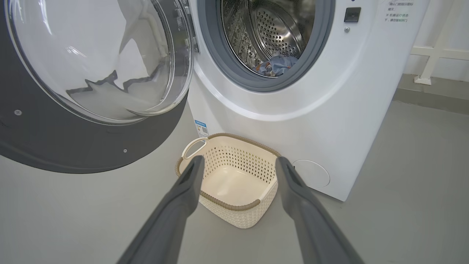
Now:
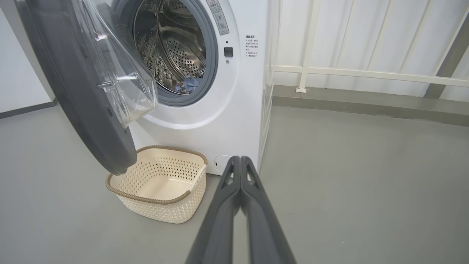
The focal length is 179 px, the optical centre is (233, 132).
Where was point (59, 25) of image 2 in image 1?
out of view
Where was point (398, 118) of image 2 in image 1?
out of view
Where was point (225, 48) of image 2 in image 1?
[348, 9]
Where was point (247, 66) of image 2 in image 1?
[384, 38]
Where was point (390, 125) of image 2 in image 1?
out of view
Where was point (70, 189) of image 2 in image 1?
[149, 160]
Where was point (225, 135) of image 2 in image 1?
[317, 136]
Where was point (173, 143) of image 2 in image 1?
[247, 133]
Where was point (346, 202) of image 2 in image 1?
out of view
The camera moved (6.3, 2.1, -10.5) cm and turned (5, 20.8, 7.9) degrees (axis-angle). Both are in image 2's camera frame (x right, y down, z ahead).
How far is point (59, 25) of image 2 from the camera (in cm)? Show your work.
In image 1: out of view, so can't triangulate
Depth ≈ 16.1 cm
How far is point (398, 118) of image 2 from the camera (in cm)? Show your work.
In image 1: out of view, so can't triangulate
Depth ≈ 97.3 cm
